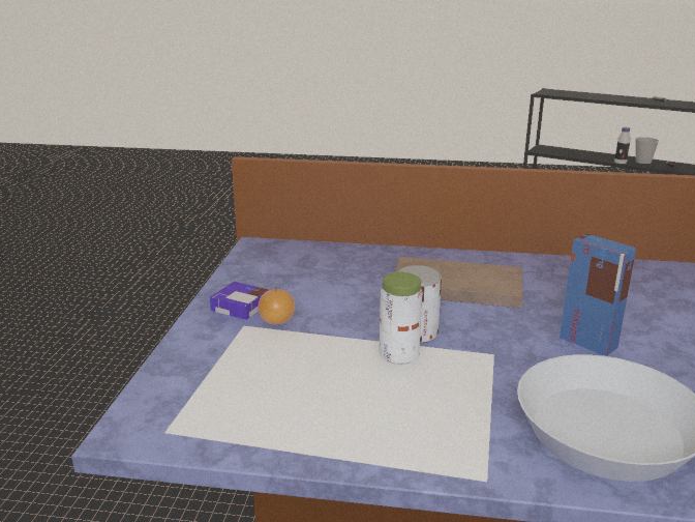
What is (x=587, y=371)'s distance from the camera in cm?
100.4

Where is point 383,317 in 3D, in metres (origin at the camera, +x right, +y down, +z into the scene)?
(0.054, 0.085, 1.045)

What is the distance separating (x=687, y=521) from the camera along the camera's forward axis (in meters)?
0.775

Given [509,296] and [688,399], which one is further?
[509,296]

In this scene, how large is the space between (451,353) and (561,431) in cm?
23.2

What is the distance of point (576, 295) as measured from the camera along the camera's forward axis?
1.097m

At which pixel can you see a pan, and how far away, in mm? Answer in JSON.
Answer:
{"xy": [627, 415], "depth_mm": 942}

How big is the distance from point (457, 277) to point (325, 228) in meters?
0.349

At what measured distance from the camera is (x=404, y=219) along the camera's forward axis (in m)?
1.481

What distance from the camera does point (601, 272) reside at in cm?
105.4

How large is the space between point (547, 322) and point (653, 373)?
24.1cm

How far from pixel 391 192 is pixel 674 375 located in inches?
26.04

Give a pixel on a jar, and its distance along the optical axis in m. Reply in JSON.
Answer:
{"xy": [400, 318], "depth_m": 1.027}

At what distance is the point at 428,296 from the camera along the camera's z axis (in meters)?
1.089

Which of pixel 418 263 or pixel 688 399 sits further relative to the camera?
pixel 418 263

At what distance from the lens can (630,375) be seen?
98.7 cm

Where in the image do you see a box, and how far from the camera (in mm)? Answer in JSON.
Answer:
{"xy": [597, 293], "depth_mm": 1069}

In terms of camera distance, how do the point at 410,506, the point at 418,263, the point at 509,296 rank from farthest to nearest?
the point at 418,263 → the point at 509,296 → the point at 410,506

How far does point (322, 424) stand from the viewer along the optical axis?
3.048 ft

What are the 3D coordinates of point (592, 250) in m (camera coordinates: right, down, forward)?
(0.374, -0.017, 1.055)
